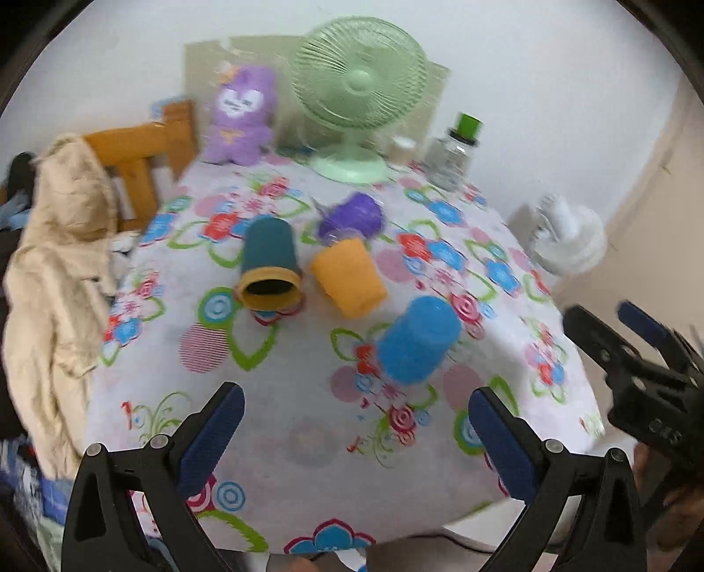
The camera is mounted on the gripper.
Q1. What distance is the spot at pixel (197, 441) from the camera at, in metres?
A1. Approx. 0.068m

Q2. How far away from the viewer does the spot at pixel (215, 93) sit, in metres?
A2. Approx. 0.382m

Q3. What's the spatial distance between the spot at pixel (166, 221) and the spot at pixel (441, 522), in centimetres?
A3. Approx. 54.8cm

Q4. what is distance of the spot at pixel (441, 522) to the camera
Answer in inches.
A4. Approx. 7.5in

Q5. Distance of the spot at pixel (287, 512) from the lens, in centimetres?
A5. Approx. 17.9cm

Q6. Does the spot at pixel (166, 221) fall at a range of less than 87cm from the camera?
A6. Yes

